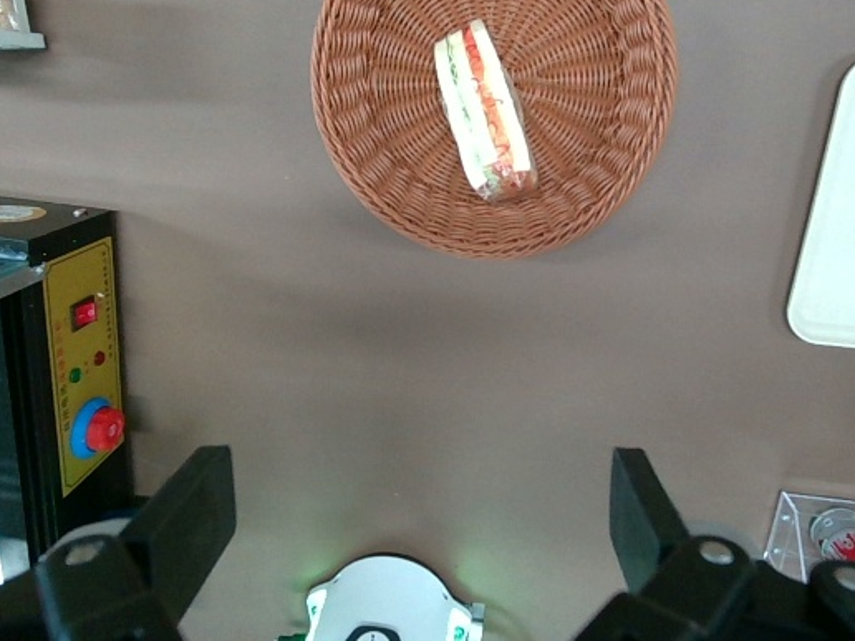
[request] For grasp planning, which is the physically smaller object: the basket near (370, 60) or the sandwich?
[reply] The sandwich.
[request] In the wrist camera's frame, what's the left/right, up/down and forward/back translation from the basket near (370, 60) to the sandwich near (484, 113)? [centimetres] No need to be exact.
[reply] 10 cm to the right, 6 cm down, 7 cm back.
